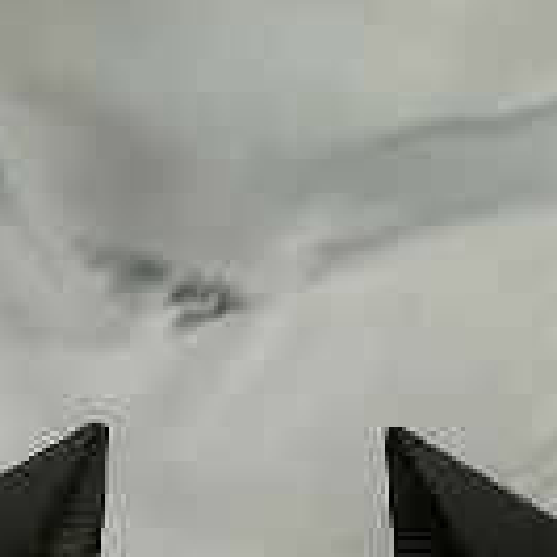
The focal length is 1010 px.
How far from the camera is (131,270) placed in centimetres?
21.6

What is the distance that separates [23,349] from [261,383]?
0.230 feet

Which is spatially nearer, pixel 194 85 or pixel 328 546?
pixel 194 85

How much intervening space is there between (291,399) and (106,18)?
0.430ft

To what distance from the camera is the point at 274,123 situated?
20.7 centimetres

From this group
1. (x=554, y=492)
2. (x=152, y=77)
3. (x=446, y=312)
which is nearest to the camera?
(x=152, y=77)

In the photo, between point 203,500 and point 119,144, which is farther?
point 203,500

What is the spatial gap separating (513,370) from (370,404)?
0.052 m

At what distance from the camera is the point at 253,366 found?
258 millimetres

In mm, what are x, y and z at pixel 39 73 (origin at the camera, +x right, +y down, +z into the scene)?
(-42, -36, 176)

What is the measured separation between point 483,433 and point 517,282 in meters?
0.071

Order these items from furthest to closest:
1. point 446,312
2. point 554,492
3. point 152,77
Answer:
point 554,492 > point 446,312 > point 152,77

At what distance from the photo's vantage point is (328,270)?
0.805 ft

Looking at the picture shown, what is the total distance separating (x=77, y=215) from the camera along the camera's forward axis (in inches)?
7.88

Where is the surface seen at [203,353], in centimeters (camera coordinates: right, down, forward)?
(-1.8, 1.8, 24.5)

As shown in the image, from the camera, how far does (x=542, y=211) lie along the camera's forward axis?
0.876 ft

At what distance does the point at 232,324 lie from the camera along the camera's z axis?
0.798 ft

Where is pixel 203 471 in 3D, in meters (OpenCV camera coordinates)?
(-0.021, 0.054, 0.279)

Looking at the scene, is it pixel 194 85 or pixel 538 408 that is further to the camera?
pixel 538 408

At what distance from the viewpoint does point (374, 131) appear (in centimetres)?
22.1

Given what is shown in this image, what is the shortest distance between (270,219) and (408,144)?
0.036 meters

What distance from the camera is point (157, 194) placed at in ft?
0.675
